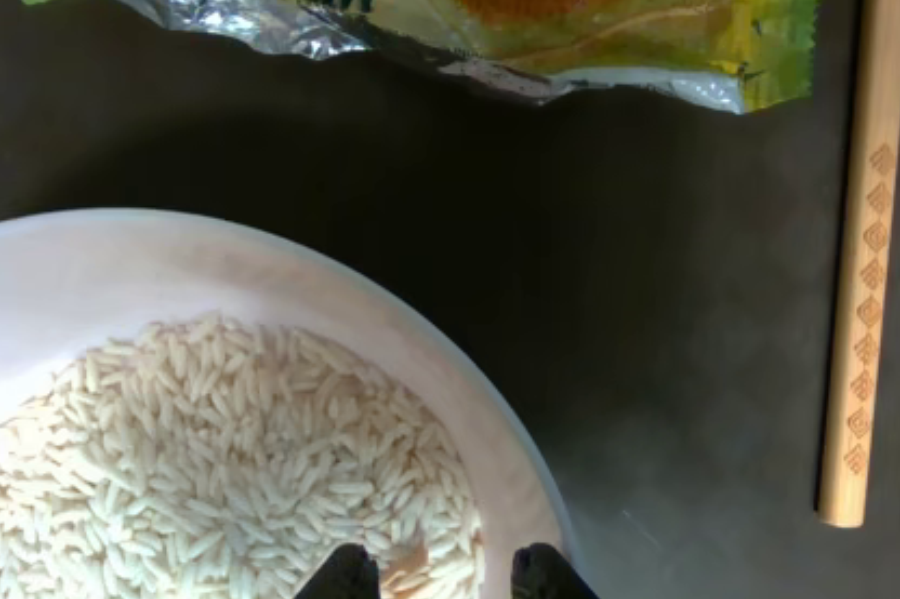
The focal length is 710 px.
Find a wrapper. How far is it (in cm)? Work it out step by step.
Pixel: (546, 20)
Endpoints: (167, 28), (812, 28)
Size in pixels = 812 − 167 = 645 px
True size ≈ 11.3 cm
Depth = focal length × true size ÷ size in pixels = 710 × 11.3 ÷ 645 = 12.4 cm
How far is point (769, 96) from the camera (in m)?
0.115
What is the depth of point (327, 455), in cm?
12.6
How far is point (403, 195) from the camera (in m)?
0.134
